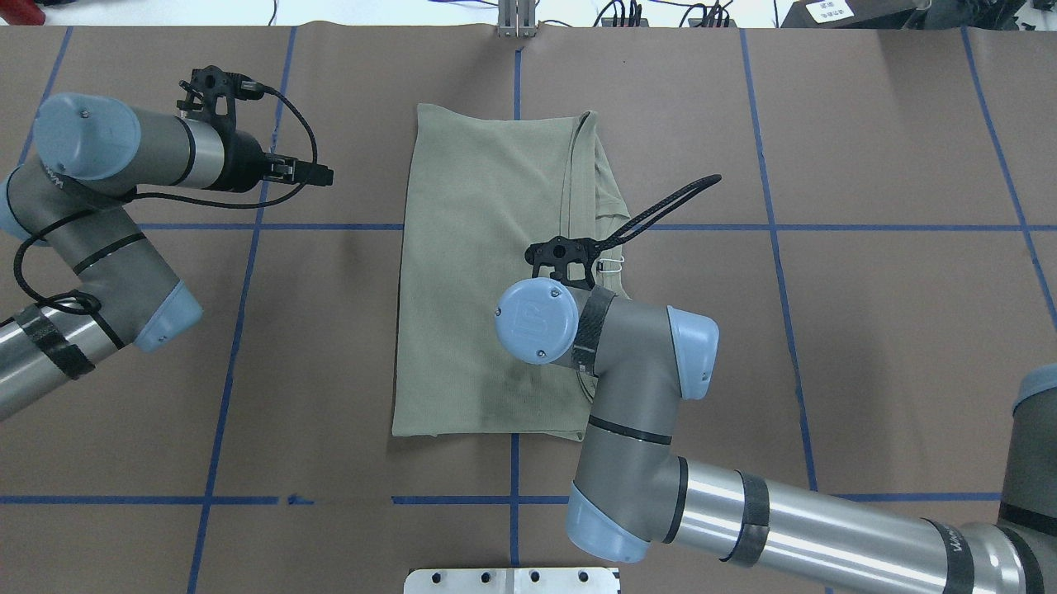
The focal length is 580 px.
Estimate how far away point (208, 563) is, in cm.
72.7
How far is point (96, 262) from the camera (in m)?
0.580
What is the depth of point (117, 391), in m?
0.796
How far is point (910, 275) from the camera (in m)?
0.882
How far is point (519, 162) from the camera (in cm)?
92.7
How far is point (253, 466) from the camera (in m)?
0.767
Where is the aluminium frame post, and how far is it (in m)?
(516, 18), 0.991 m
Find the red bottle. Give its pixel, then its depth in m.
(16, 12), 1.118 m
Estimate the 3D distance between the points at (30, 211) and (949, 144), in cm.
126.5
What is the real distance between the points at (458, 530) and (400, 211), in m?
0.475
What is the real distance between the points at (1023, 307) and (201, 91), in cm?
114.7
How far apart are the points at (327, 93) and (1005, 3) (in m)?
1.288
